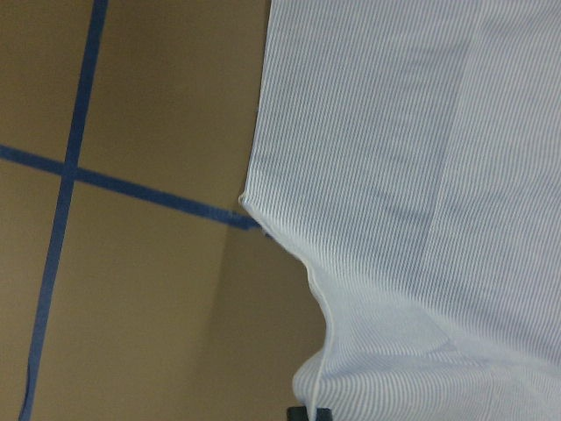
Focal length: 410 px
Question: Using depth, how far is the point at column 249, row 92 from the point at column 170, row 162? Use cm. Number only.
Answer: 7.4

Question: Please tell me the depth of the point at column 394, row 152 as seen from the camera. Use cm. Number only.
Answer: 27.0

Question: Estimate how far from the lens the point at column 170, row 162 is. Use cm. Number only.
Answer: 28.7

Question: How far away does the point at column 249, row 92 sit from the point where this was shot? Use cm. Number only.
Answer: 27.8

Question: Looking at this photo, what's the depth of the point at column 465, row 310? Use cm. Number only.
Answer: 27.9

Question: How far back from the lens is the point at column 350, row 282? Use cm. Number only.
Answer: 27.5

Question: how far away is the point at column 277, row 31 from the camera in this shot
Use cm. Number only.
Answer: 26.7

